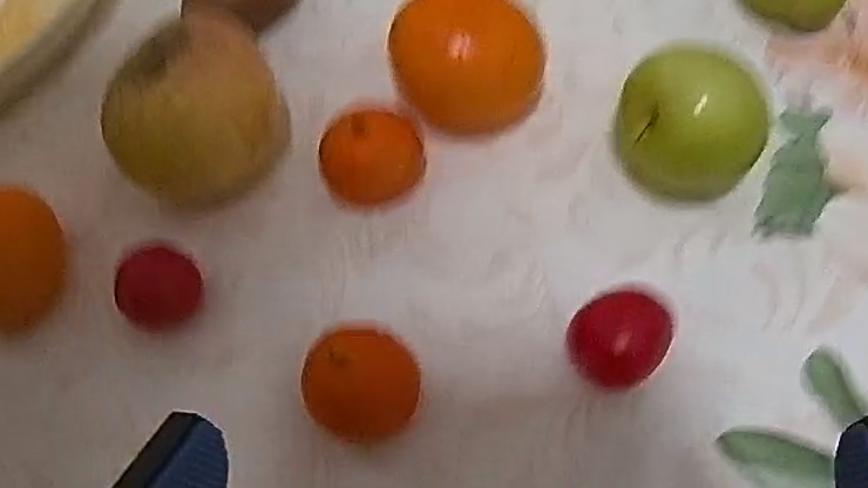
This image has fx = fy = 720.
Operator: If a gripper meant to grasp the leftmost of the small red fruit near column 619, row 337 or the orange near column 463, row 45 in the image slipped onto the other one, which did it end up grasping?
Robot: The small red fruit.
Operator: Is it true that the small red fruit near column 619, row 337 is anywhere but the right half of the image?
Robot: No.
